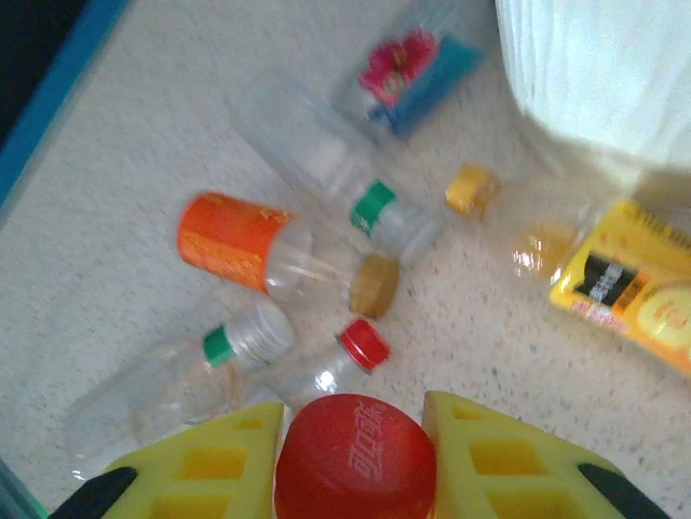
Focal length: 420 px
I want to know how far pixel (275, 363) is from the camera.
About 30.3 centimeters.

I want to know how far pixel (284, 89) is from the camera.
About 28.8 centimeters.

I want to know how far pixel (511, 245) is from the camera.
About 24.0 centimeters.

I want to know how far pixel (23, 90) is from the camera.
About 52.4 centimeters.

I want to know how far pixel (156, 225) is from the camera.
About 38.3 centimeters.

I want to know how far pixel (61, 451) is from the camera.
About 34.9 centimeters.

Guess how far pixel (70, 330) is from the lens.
About 38.4 centimeters.

